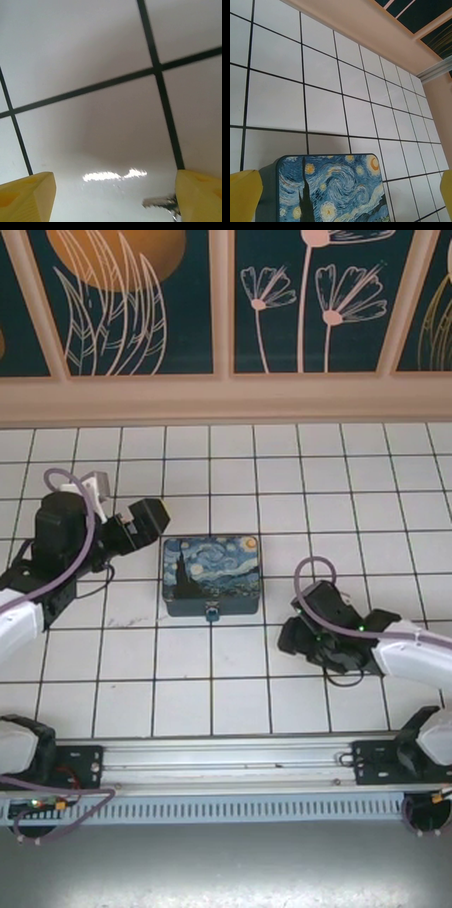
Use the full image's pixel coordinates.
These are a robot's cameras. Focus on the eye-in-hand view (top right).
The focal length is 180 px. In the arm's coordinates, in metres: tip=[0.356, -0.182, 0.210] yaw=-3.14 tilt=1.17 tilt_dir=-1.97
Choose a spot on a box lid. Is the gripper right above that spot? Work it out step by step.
Box lid: at (335, 190)
Where the gripper would land: (238, 203)
Gap right in the picture ≈ 0.089 m
Gap up in the picture ≈ 0.017 m
Picture right, in the arm's axes = (cos(yaw), sin(yaw)) = (cos(-3.14), sin(-3.14)) = (-1.000, -0.002)
Picture up, in the arm's axes = (-sin(yaw), cos(yaw)) = (0.002, -1.000)
Move = gap right × picture right + gap up × picture up = 0.089 × (-1.000, -0.002) + 0.017 × (0.002, -1.000) = (-0.089, -0.017) m
New position = tip + move = (0.356, -0.182) + (-0.089, -0.017) = (0.267, -0.199) m
Length of the move = √((-0.089)² + (-0.017)²) = 0.091 m
Lined up (within 0.02 m)? 0.091 ≥ 0.02, so no
